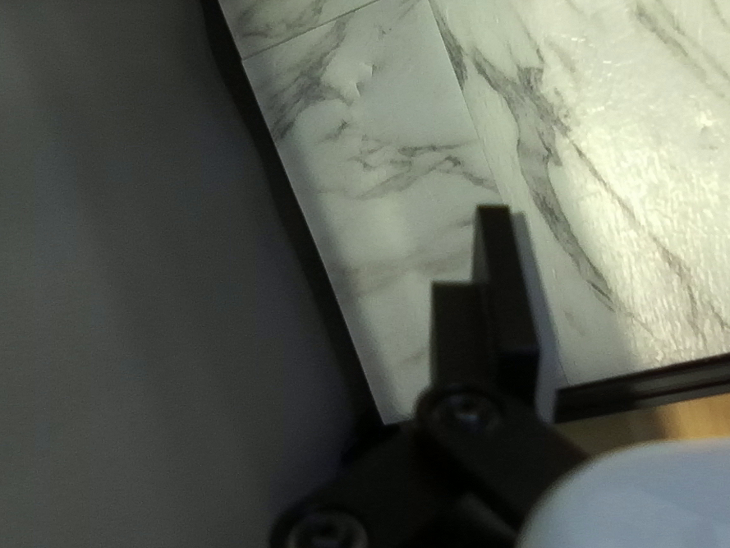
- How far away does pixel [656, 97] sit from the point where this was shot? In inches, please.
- 22.2 inches
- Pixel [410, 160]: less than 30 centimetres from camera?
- No
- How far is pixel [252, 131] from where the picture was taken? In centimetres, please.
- 69.1 centimetres
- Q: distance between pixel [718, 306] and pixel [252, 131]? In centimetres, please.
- 36.5 centimetres
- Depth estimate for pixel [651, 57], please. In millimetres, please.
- 557 millimetres
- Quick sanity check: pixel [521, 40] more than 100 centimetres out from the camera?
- No
